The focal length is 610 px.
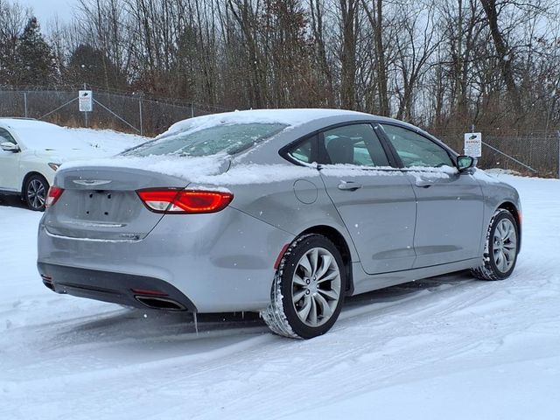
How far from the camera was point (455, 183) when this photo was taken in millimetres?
5246

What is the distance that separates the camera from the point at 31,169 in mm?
10234

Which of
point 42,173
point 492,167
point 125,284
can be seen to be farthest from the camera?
point 492,167

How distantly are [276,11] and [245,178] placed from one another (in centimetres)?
2488

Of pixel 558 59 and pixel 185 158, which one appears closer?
pixel 185 158

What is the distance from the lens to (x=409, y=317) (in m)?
4.40

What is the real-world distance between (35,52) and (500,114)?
3363 cm

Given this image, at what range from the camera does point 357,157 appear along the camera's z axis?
14.8ft

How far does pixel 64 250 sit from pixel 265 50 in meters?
25.8

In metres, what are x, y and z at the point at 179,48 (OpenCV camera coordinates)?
(-5.53, -8.91, 33.44)

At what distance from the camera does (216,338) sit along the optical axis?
4.07m

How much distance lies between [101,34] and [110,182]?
3538cm

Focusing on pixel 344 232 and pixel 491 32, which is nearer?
pixel 344 232

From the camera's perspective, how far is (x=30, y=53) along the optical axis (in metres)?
43.3

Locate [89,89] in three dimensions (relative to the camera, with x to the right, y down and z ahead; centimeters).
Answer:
(-806, -510, 2566)

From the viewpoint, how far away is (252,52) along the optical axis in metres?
29.1

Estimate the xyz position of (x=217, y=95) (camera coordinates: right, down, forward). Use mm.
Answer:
(-3415, -6232, 33062)

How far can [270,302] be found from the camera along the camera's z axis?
371cm

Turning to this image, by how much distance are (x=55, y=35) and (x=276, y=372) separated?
153ft

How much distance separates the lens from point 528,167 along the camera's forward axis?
21.5 metres

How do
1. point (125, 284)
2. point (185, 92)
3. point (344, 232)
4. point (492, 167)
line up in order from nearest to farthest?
point (125, 284), point (344, 232), point (492, 167), point (185, 92)

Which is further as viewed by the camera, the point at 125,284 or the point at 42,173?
the point at 42,173

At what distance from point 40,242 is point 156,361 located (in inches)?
44.5
